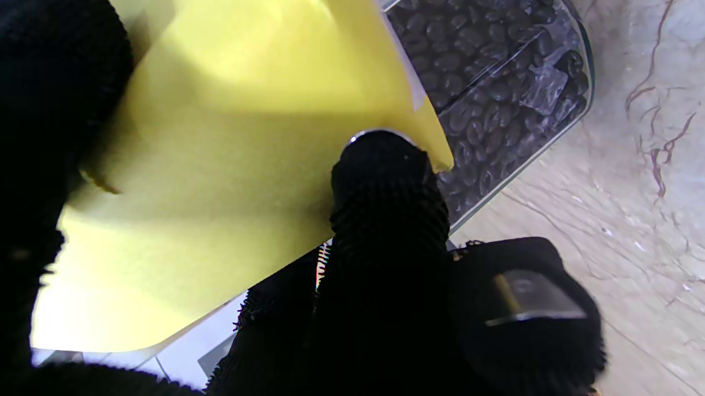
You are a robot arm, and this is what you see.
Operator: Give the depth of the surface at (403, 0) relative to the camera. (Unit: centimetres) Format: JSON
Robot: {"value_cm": 14.9}
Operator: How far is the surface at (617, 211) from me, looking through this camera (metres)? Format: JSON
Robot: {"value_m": 0.220}
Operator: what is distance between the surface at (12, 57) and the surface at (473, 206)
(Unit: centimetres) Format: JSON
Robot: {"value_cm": 14.2}
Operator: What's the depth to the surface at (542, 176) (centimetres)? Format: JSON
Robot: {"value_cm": 25.5}
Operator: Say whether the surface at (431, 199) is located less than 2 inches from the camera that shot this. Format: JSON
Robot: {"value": false}
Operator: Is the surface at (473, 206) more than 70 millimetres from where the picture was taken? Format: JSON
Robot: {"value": true}
